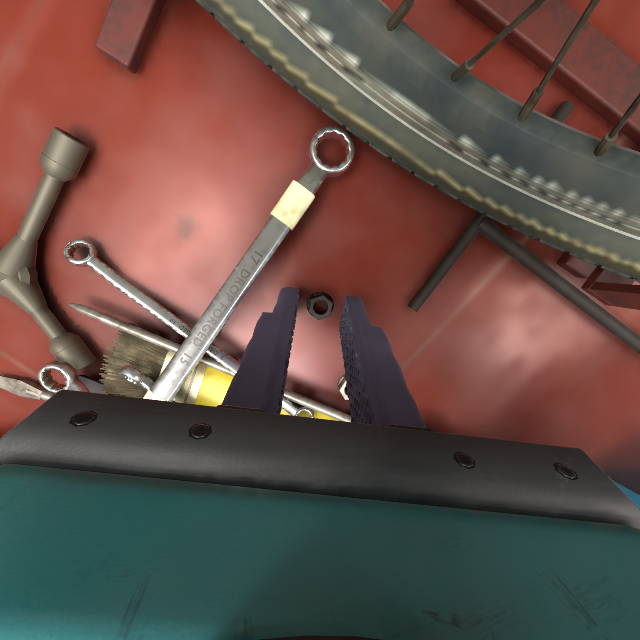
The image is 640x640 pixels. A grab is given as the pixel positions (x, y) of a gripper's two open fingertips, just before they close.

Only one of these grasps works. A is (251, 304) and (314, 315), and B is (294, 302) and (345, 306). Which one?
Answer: B

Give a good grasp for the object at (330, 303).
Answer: [[292, 309], [348, 300]]

